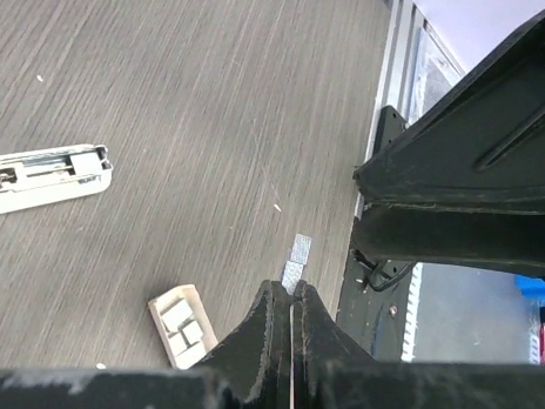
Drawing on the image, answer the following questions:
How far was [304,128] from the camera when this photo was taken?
0.44 meters

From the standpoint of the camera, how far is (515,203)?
0.13 metres

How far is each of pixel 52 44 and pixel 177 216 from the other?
13.0 cm

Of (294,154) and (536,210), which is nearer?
(536,210)

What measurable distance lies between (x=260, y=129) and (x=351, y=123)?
0.445 ft

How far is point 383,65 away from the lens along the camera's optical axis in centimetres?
56.5

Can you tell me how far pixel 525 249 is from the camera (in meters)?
0.17

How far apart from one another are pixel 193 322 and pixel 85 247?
3.30 inches

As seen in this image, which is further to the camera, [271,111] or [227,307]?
[271,111]

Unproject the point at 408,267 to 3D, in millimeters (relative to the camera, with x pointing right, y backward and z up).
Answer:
(148, -493, -69)

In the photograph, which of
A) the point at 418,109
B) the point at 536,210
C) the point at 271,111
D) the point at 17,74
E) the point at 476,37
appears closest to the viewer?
the point at 536,210

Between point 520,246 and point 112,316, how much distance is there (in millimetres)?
226

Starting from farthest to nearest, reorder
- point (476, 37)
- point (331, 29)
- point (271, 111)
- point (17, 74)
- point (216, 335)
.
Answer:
point (476, 37)
point (331, 29)
point (271, 111)
point (216, 335)
point (17, 74)

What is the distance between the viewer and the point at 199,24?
377mm

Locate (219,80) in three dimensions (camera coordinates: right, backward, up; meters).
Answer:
(-0.042, -0.379, 0.099)

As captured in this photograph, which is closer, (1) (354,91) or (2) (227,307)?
(2) (227,307)

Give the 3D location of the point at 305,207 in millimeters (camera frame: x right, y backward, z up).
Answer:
(30, -417, -3)

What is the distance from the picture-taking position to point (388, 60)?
576 millimetres

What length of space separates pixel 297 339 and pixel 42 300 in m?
0.21

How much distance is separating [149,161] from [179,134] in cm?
3.4

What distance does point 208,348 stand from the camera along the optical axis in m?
0.31

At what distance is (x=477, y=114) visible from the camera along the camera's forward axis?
142mm

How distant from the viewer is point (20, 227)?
0.26 meters
